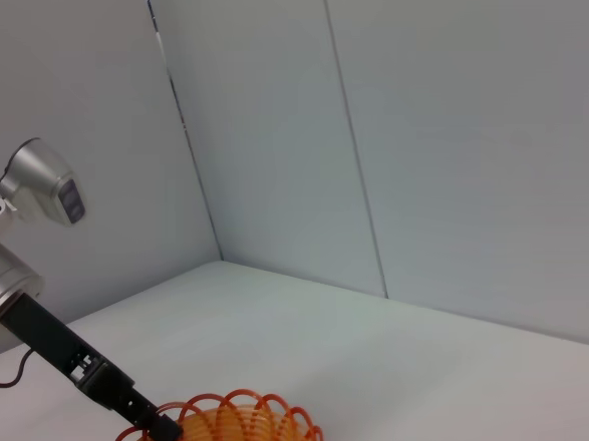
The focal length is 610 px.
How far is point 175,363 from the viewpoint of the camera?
630 mm

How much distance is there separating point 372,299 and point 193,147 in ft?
1.30

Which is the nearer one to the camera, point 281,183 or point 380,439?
point 380,439

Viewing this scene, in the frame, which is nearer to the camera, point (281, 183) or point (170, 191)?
point (281, 183)

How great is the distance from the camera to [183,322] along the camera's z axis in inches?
29.02

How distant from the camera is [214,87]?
31.58 inches

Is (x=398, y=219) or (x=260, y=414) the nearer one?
(x=260, y=414)

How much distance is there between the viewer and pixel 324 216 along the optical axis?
0.70 metres

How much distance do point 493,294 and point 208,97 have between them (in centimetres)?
47.1

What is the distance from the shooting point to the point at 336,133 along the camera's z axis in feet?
2.06

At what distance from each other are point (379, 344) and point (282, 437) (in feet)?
0.58

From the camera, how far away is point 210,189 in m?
0.92

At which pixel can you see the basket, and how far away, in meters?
[230,434], 0.418 meters

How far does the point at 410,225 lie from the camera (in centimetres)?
58.5

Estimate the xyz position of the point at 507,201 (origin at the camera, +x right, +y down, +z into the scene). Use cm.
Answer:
(17.0, -1.5, 48.8)

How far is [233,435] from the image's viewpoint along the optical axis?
0.42 m

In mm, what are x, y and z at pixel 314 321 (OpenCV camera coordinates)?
(21, 108, 645)

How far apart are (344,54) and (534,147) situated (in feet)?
0.68
